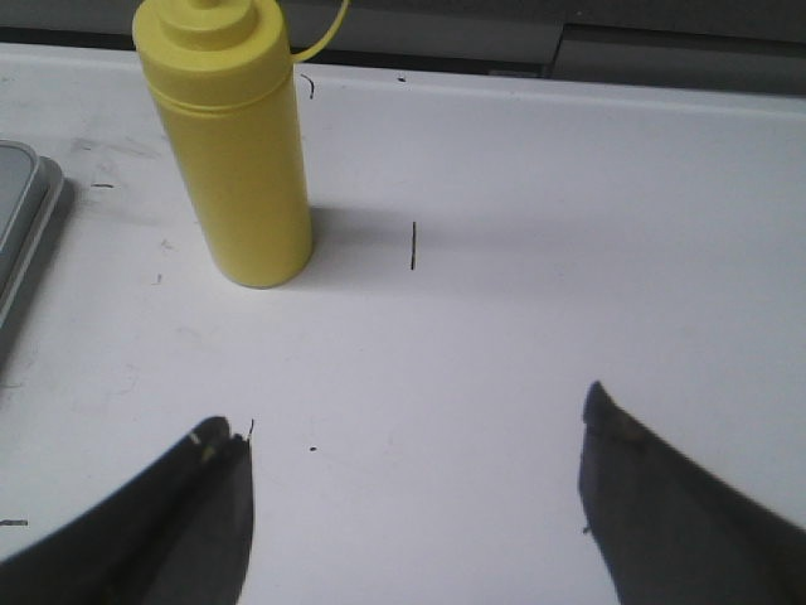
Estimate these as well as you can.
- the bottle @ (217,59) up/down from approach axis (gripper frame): 6.9 centimetres up.
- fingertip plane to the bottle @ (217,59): 15.8 centimetres.
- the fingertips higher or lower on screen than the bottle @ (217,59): Lower.
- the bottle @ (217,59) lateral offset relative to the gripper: 7.5 centimetres left.
